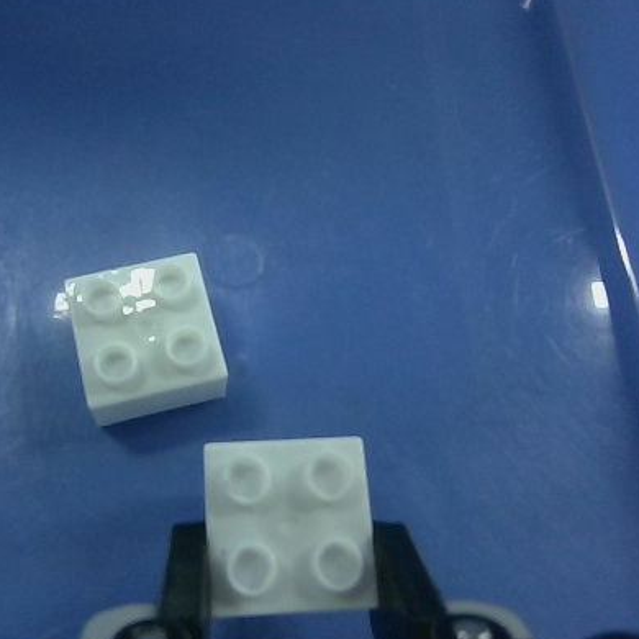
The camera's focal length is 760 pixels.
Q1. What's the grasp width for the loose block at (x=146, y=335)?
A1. About 3.2 cm across.

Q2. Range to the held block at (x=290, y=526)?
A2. Estimated at 14.7 cm.

